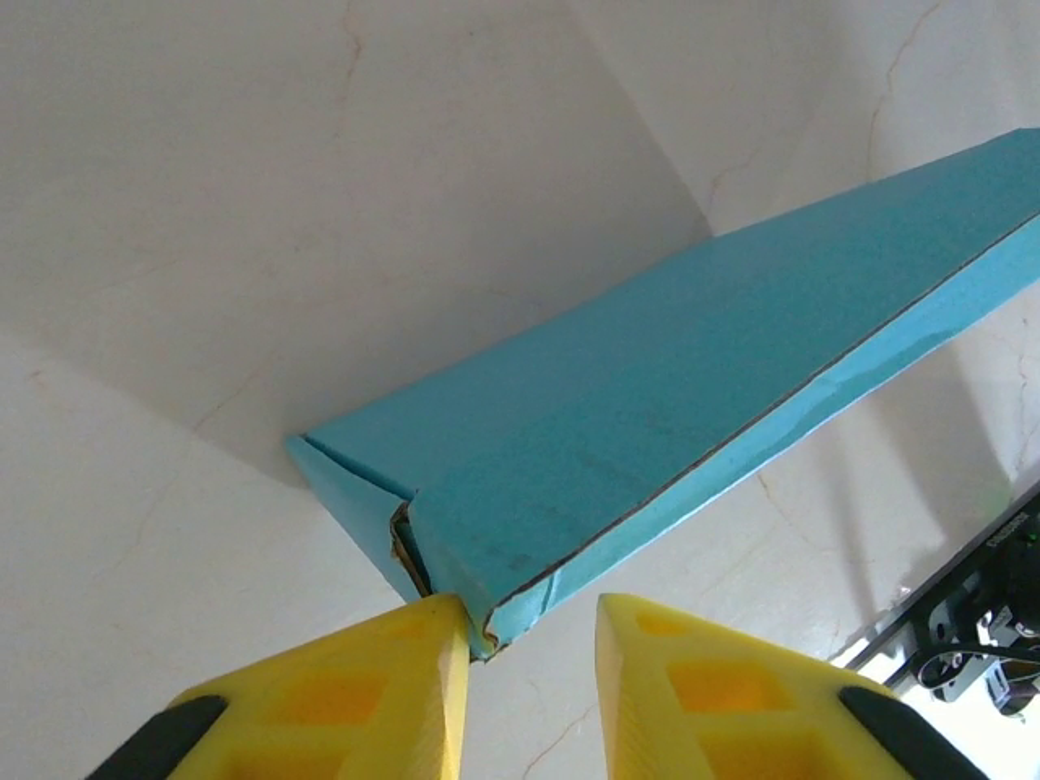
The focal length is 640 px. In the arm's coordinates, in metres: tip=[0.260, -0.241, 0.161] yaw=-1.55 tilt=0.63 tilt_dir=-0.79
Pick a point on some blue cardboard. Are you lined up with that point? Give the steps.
Blue cardboard: pixel (511, 475)
Going straight down, the gripper lands at: (531, 626)
Offset right in the picture ≈ 0.002 m
Offset up in the picture ≈ 0.021 m
Picture right, in the arm's axes = (cos(yaw), sin(yaw)) = (cos(-1.55), sin(-1.55)) = (0.021, -1.000)
Picture up, in the arm's axes = (-sin(yaw), cos(yaw)) = (1.000, 0.021)
Move = offset right * picture right + offset up * picture up = 0.002 * (0.021, -1.000) + 0.021 * (1.000, 0.021) = (0.021, -0.002) m
Target = tip + move = (0.260, -0.241) + (0.021, -0.002) = (0.281, -0.243) m
Length of the move = sqrt(0.021^2 + (-0.002)^2) = 0.021 m
Lined up (within 0.02 m)? 0.021 >= 0.02, so no
